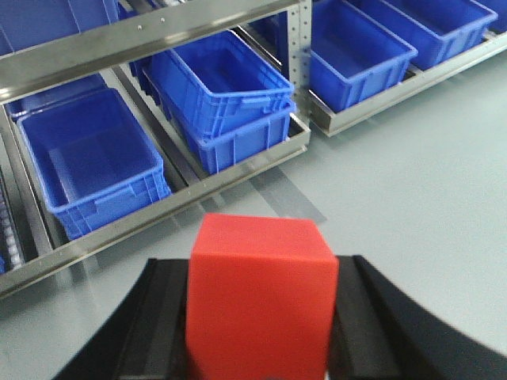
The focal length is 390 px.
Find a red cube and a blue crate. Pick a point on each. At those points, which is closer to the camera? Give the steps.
Red cube: at (263, 275), depth ≈ 9.6 cm
Blue crate: at (99, 166), depth ≈ 135.8 cm
Comparison: 9.6 < 135.8
Closer: red cube
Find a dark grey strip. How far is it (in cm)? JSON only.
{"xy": [279, 191], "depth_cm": 149.8}
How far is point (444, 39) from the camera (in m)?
1.47
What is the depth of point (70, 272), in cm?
131.8
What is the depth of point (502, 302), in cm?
110.7
